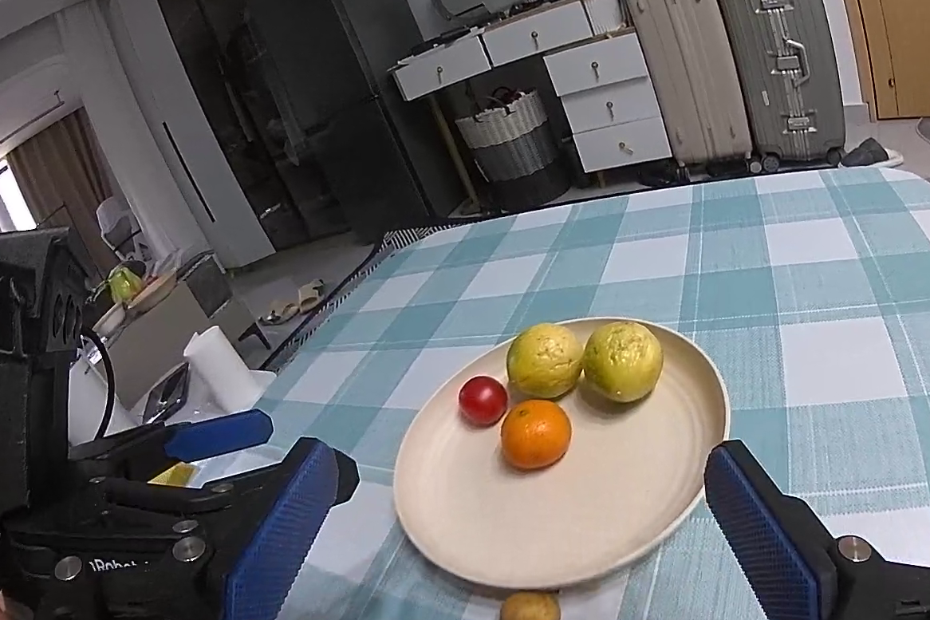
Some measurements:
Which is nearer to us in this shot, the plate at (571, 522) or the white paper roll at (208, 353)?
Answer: The plate
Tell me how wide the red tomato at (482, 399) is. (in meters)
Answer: 0.031 m
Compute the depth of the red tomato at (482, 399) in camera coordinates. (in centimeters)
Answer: 30.9 cm
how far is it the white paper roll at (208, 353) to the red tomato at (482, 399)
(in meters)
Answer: 0.532 m
